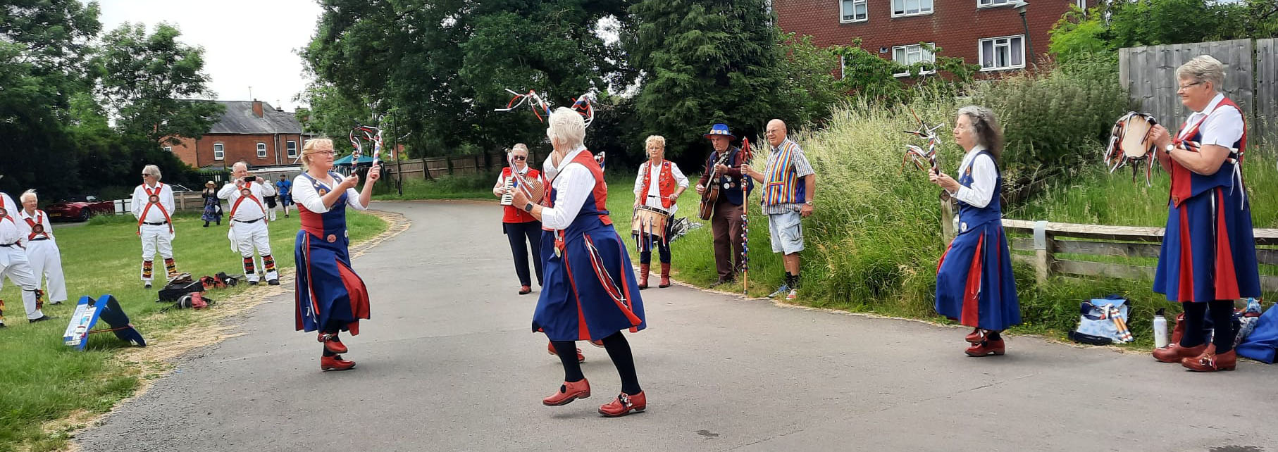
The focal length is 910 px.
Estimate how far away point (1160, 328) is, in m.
6.402
